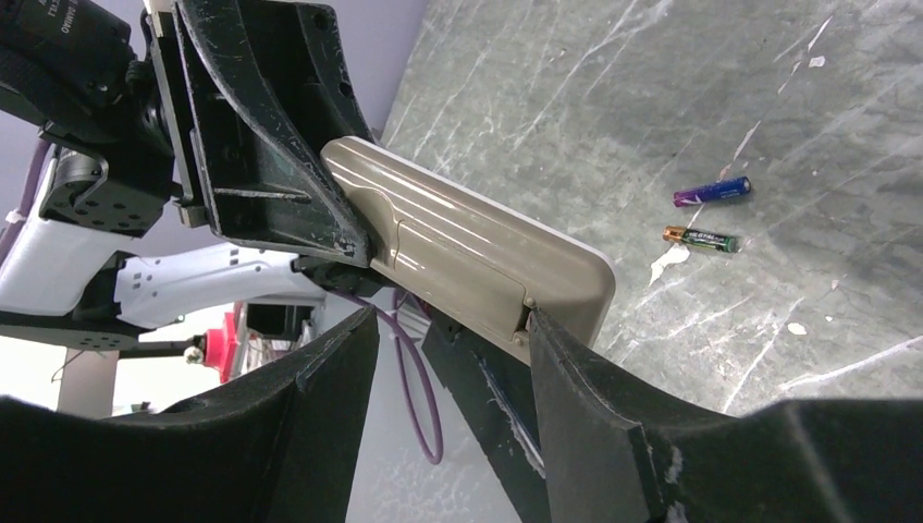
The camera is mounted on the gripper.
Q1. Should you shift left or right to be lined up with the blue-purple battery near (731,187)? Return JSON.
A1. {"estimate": "right"}

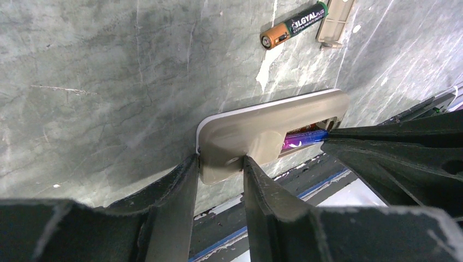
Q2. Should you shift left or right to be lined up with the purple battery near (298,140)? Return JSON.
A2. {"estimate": "right"}

